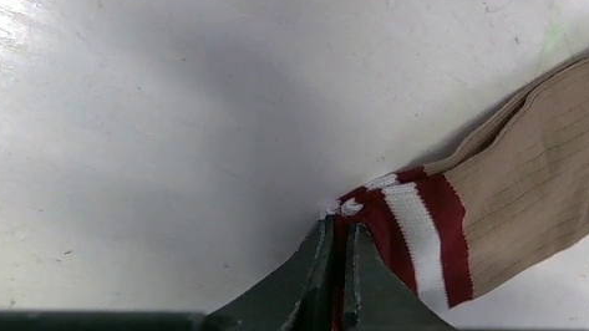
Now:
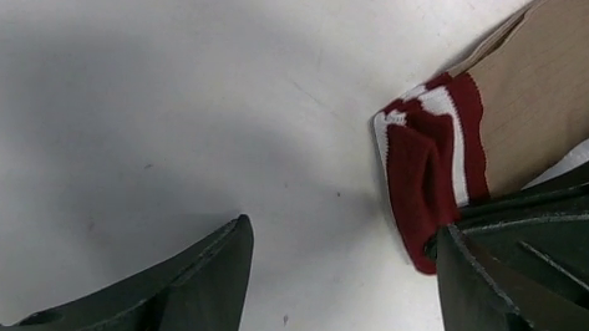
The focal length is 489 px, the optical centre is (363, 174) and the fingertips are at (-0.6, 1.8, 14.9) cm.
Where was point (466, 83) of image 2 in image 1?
[441, 187]
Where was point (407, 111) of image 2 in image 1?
[366, 203]
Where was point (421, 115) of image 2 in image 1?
[382, 210]
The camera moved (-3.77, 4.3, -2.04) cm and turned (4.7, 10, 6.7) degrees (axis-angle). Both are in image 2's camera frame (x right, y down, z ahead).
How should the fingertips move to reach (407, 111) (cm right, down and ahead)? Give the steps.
Match in image 1: (366, 203)
Lens distortion: small
Corrected for the turn = (366, 203) rotated by (-4.7, -10, -6.7) degrees = (286, 249)
Shift in y = 249 − 111 = 138 px
Pixels from centre = 249 − 174 = 75 px
Depth = (focal length × move down − pixels from centre × move ahead) ÷ shift = (489 × 4.3 − 75 × (-2.04)) ÷ 138 = (2102.7 − (-153)) ÷ 138 = 2255.7 ÷ 138 = 16.3 cm
Right of the camera = (x − centre x) × depth ÷ focal length = (407 − 363) × 16.3 ÷ 489 = 1.5 cm
Down from the camera = (y − centre y) × depth ÷ focal length = (111 − 174) × 16.3 ÷ 489 = -2.1 cm
Offset = (right, down, depth) − fingertips = (1.5, -2.1, 16.3) − (-0.6, 1.8, 14.9) = (2.1, -3.9, 1.4) cm
Would the fingertips close on that exact spot? no
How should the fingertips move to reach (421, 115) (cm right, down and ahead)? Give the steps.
Match in image 1: (382, 210)
Lens distortion: small
Corrected for the turn = (382, 210) rotated by (-4.7, -10, -6.7) degrees = (303, 254)
Shift in y = 254 − 115 = 139 px
Pixels from centre = 254 − 174 = 80 px
Depth = (focal length × move down − pixels from centre × move ahead) ÷ shift = (489 × 4.3 − 80 × (-2.04)) ÷ 139 = (2102.7 − (-163.2)) ÷ 139 = 2265.9 ÷ 139 = 16.3 cm
Right of the camera = (x − centre x) × depth ÷ focal length = (421 − 363) × 16.3 ÷ 489 = 1.9 cm
Down from the camera = (y − centre y) × depth ÷ focal length = (115 − 174) × 16.3 ÷ 489 = -2.0 cm
Offset = (right, down, depth) − fingertips = (1.9, -2.0, 16.3) − (-0.6, 1.8, 14.9) = (2.5, -3.8, 1.4) cm
Would the fingertips close on that exact spot? no
